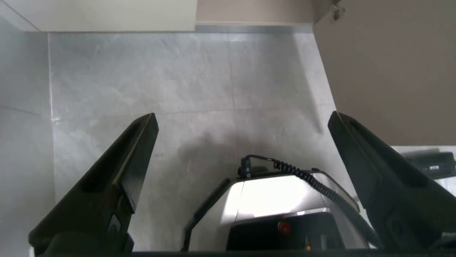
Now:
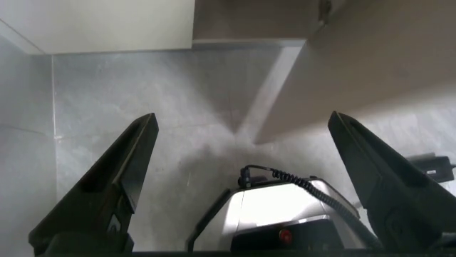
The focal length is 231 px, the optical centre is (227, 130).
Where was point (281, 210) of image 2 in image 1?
[280, 202]
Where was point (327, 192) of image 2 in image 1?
[328, 185]
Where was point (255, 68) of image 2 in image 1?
[260, 54]
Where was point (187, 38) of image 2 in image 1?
[190, 22]
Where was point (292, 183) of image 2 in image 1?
[293, 175]
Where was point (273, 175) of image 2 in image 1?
[275, 167]
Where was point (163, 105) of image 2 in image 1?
[163, 89]
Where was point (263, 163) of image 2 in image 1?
[265, 152]
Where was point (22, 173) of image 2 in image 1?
[18, 156]
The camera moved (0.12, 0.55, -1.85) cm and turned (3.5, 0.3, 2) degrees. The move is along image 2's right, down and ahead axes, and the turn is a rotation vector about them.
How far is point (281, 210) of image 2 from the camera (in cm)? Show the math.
Same point in image 1: (280, 202)
Lens distortion: small
With the camera's turn undone = (280, 202) rotated by (-3.5, -0.3, -2) degrees = (283, 216)
Shift in y = 216 − 210 = 6 px, too small to triangulate
Estimated depth ≈ 54.9 cm
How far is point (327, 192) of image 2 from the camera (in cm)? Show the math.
Same point in image 1: (328, 185)
Lens distortion: small
With the camera's turn undone = (328, 185) rotated by (-3.5, -0.3, -2) degrees = (330, 196)
Shift in y = 196 − 192 = 4 px, too small to triangulate
Estimated depth ≈ 58.8 cm
